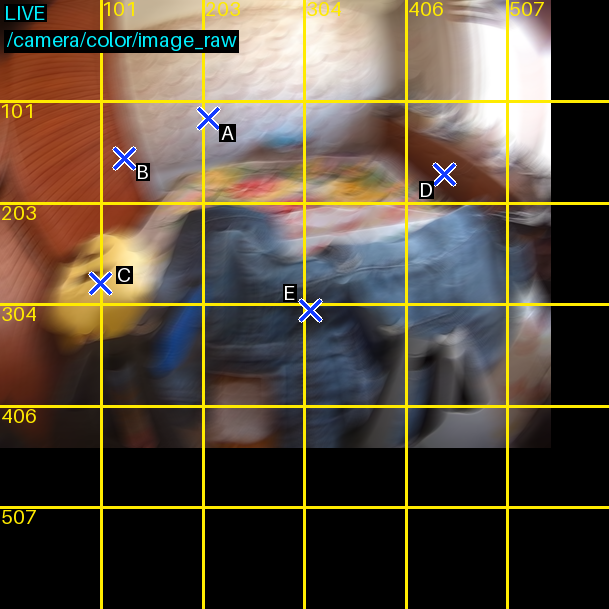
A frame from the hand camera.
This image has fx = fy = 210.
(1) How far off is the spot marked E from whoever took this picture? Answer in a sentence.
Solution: In this image, the depth of the spot marked E is roughly 5.9 inches.
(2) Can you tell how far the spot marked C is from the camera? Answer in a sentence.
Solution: In camera coordinates, the spot marked C has a depth of 14.3 inches.
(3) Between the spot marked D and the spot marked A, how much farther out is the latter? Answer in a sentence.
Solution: The spot marked A sits deeper in the scene than the spot marked D, by 19.0 inches.
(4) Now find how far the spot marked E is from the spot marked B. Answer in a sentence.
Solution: The distance of the spot marked B from the spot marked E is about 42.1 inches.
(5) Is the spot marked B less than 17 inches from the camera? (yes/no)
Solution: No.
